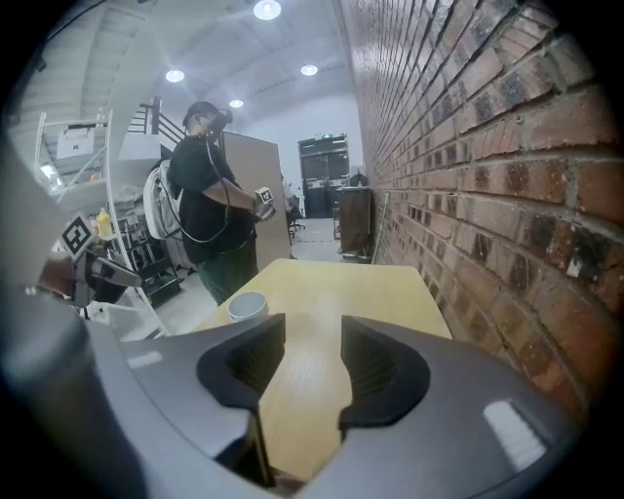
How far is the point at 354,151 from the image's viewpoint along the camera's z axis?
14.812 feet

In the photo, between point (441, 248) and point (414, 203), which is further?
point (414, 203)

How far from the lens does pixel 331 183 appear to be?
5.104 m

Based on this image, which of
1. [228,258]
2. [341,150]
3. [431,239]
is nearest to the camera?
[431,239]

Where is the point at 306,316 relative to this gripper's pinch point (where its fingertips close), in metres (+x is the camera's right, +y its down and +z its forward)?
(-0.005, 0.133, 0.242)

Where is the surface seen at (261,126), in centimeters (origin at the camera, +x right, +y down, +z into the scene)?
(-188.8, -443.6, 459.2)

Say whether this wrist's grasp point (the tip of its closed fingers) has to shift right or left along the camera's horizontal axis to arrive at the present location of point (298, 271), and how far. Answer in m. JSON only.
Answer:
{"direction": "left", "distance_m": 0.043}

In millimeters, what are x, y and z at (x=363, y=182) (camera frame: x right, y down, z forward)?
(1088, -1265, 2888)

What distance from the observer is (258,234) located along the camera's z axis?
1.815 m

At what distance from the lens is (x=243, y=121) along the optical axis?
14.936 feet

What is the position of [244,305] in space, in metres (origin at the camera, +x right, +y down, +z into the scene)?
(-0.142, 0.133, 0.281)

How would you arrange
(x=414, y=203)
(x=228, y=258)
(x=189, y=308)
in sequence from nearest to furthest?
1. (x=414, y=203)
2. (x=228, y=258)
3. (x=189, y=308)

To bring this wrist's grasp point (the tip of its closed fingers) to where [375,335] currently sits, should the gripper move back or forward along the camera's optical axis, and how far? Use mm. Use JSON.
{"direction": "back", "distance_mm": 36}

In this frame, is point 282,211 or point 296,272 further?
point 282,211

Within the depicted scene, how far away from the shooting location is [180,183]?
452 millimetres

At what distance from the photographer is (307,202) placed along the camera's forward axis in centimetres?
542.7

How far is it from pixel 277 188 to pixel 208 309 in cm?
178.1

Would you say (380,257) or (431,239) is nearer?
(431,239)

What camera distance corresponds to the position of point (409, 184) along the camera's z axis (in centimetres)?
54.6

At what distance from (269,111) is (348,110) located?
2898 mm

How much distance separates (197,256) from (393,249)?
109.1 cm

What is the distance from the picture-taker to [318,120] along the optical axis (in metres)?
4.320

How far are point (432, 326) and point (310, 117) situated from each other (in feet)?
20.267

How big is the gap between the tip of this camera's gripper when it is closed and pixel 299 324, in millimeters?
263

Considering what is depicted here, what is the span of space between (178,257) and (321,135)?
5.467 m

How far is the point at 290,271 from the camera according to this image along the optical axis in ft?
1.889

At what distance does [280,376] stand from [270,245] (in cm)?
189.1
